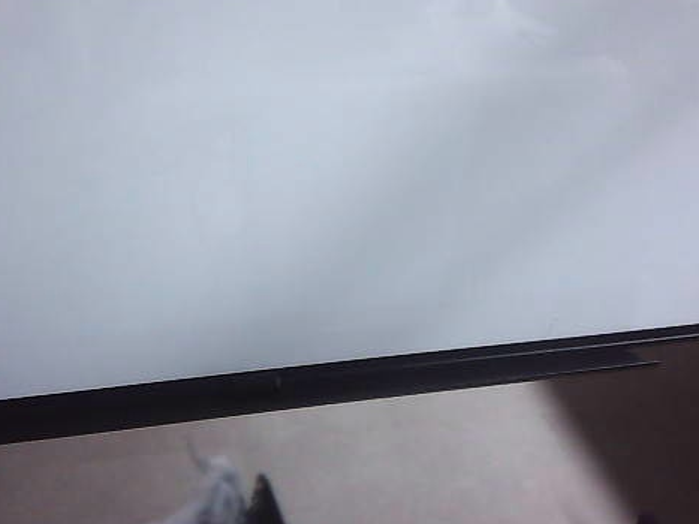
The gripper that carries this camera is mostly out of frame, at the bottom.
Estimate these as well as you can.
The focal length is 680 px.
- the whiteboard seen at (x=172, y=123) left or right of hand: Left
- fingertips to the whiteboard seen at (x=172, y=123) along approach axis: 11.6 in
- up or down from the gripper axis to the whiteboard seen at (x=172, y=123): Down
